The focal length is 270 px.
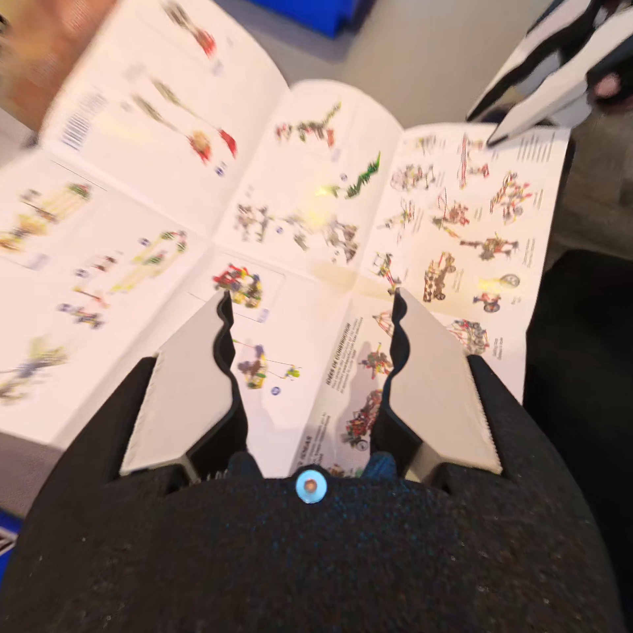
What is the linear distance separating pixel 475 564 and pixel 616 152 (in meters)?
2.228

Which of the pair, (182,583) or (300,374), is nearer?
(182,583)

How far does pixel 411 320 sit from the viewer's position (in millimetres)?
105

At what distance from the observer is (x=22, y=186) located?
0.709 feet

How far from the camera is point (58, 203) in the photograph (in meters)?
0.223

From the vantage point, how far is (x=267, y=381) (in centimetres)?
24.1

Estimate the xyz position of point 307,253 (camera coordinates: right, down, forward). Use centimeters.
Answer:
(-0.9, -6.2, 26.0)

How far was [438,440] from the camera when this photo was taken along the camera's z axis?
6.3 cm

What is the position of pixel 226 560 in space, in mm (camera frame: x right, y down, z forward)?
(-14, 39, 42)

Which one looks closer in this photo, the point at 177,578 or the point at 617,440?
the point at 177,578

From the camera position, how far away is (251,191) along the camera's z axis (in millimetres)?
266

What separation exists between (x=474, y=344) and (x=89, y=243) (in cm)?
34.2

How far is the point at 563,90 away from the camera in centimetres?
20.1

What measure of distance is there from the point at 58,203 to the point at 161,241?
7.9cm

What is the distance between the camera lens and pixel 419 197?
272mm

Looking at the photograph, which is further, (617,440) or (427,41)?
(427,41)

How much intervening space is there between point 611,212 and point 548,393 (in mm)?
1802
